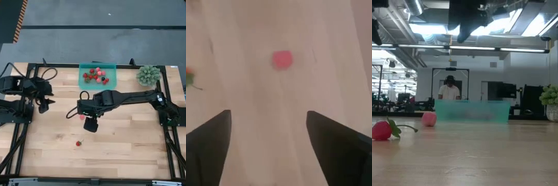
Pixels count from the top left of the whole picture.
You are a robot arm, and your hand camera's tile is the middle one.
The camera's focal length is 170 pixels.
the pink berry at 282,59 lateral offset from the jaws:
3.3 centimeters right
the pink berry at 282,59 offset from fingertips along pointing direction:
18.7 centimeters
